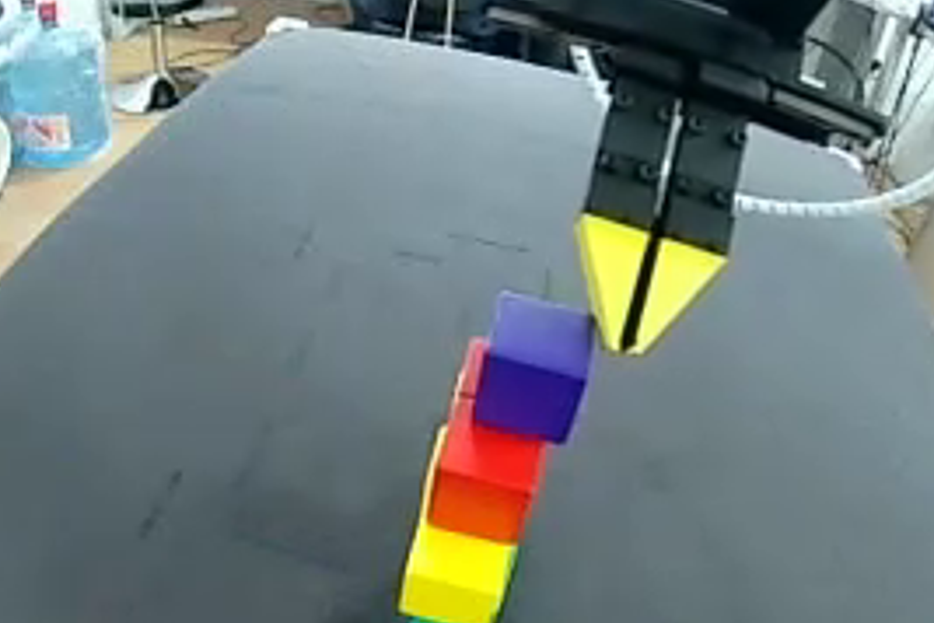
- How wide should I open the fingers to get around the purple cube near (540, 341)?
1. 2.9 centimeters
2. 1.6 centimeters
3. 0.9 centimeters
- 1. 2.9 centimeters
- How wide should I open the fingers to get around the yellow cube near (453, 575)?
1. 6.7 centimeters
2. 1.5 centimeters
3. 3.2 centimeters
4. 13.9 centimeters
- 3. 3.2 centimeters
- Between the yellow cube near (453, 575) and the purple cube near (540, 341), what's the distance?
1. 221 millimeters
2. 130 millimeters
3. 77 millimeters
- 3. 77 millimeters
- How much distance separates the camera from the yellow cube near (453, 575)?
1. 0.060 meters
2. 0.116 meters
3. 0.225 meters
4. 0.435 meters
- 3. 0.225 meters
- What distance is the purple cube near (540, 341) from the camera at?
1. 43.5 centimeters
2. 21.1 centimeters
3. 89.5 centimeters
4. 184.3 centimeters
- 2. 21.1 centimeters
